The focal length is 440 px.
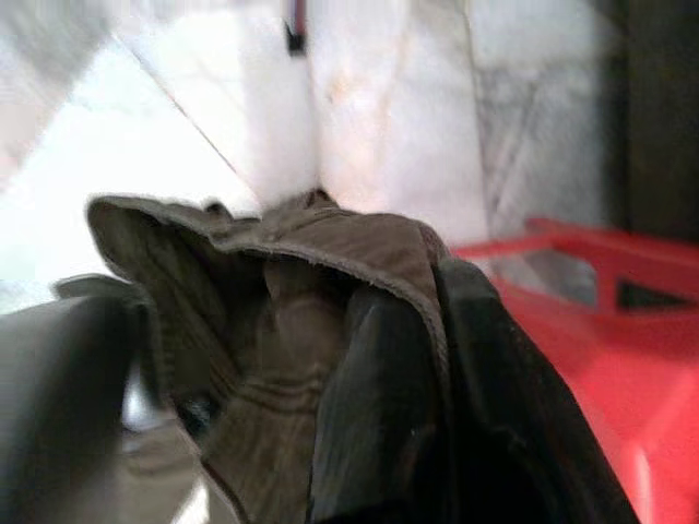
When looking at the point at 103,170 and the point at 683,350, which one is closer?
the point at 683,350

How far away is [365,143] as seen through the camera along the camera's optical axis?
0.625 m

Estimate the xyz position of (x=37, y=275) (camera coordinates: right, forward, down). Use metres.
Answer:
(-0.393, 0.555, 0.018)

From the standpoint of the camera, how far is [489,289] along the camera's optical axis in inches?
2.92

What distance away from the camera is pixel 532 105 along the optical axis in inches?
26.84

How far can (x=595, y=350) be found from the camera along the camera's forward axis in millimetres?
285

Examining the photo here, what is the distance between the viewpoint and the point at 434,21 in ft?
2.049

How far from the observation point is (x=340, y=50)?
0.599 meters

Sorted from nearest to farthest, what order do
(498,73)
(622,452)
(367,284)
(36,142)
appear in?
(367,284) → (622,452) → (36,142) → (498,73)

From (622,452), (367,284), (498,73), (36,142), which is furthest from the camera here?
(498,73)

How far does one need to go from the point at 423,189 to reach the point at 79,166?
1.510 feet

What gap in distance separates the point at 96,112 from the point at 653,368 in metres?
0.623

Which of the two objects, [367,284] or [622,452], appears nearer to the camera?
[367,284]

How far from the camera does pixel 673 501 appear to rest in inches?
9.91

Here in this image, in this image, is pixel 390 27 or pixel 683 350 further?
pixel 390 27

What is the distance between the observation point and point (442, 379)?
0.060 meters

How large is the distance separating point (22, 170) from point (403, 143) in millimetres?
492

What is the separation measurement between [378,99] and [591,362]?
1.521 ft

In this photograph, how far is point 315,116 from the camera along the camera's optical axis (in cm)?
60.4

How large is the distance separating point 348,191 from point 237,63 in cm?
22.3

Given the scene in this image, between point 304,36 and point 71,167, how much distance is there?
1.105 ft

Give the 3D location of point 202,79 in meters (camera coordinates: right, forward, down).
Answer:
(-0.189, 0.567, -0.236)

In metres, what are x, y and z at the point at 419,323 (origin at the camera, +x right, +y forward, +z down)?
(0.010, 0.065, 0.009)
